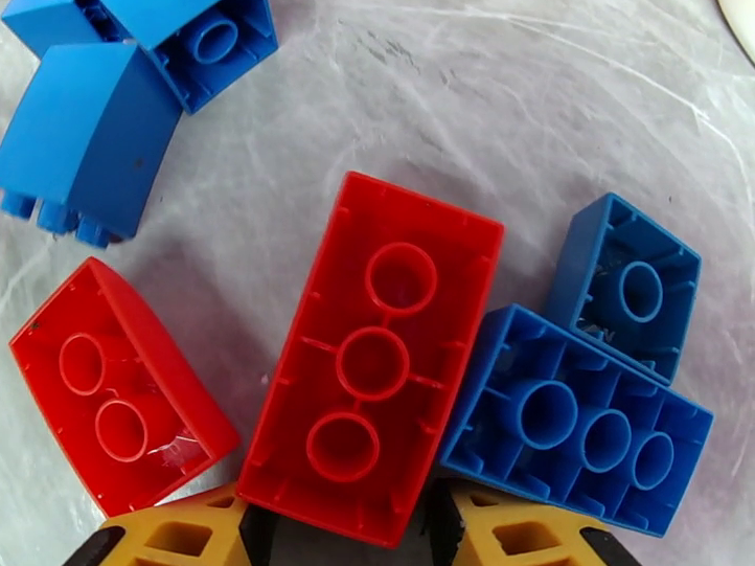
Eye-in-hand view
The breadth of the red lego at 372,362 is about 2.9 cm.
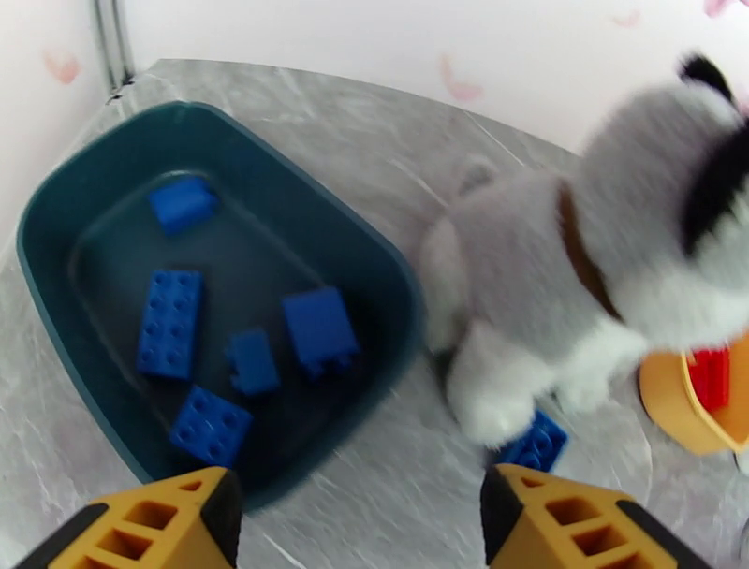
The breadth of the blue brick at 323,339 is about 3.1 cm.
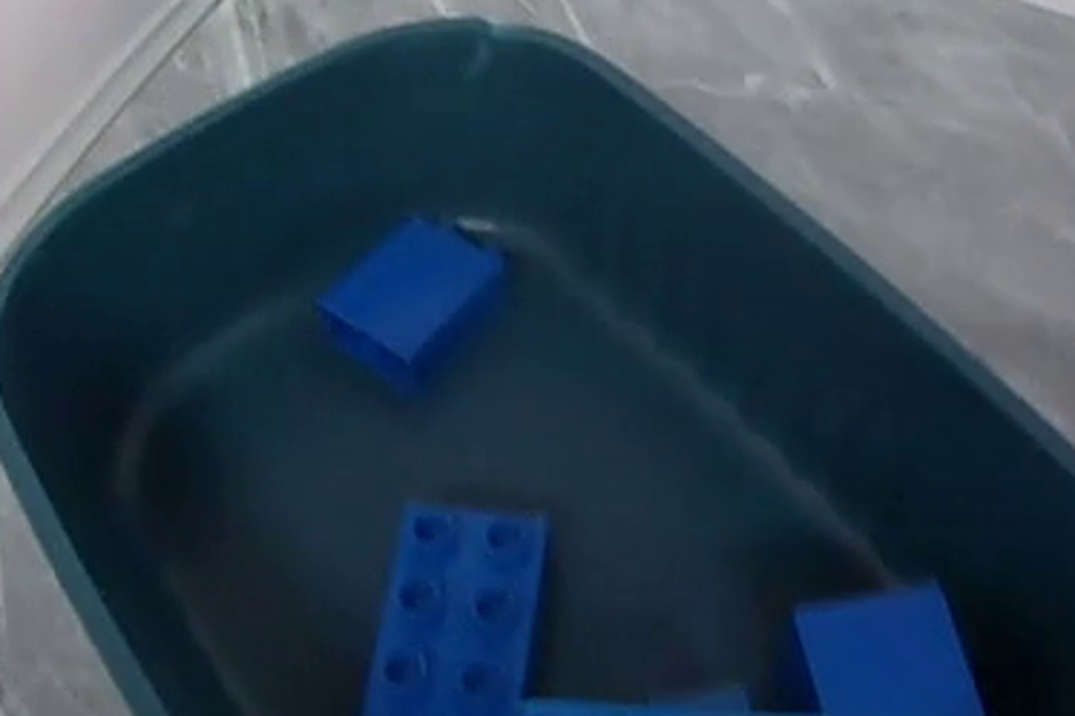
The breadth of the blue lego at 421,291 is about 4.2 cm.
